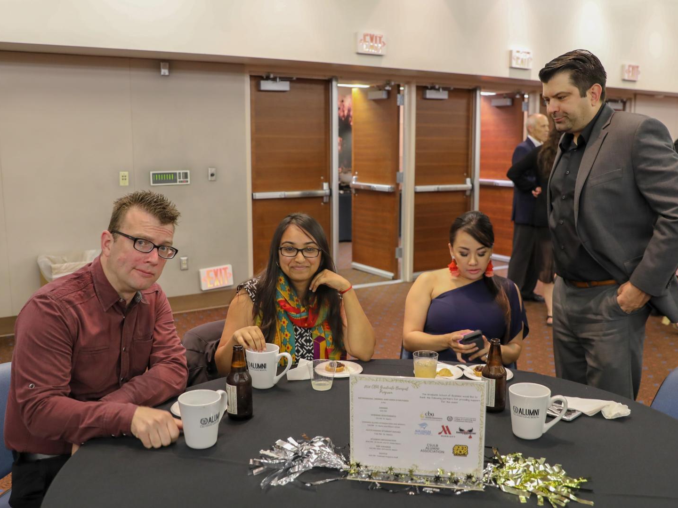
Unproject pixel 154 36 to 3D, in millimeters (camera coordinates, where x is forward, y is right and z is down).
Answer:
(5051, -1394, -1652)

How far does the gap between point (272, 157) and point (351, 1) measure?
5.24 ft

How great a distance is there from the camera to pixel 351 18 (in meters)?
5.83

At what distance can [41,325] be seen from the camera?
5.61 ft

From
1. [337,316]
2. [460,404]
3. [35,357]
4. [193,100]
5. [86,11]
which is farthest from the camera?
[193,100]

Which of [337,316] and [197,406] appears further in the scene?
[337,316]

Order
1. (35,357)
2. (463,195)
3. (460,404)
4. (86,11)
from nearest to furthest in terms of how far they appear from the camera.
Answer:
(460,404), (35,357), (86,11), (463,195)

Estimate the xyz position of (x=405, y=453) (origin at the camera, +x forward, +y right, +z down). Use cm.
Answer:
(142, 15, 44)

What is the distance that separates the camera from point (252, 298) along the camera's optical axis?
2419 mm

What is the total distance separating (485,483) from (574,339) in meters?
1.30

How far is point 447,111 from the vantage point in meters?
7.20

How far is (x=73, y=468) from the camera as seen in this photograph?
4.87ft

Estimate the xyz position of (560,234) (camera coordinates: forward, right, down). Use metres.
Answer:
(2.47, 0.85, -0.07)

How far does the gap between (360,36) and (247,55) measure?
107cm

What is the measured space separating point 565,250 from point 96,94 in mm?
4246

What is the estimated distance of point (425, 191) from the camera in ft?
23.6

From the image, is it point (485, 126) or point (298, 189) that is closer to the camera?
point (298, 189)

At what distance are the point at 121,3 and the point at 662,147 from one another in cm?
411

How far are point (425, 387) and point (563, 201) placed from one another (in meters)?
1.34

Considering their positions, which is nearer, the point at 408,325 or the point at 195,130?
the point at 408,325

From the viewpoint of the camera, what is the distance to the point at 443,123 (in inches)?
283

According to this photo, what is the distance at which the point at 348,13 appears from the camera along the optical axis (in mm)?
5804

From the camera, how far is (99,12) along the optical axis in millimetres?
4846
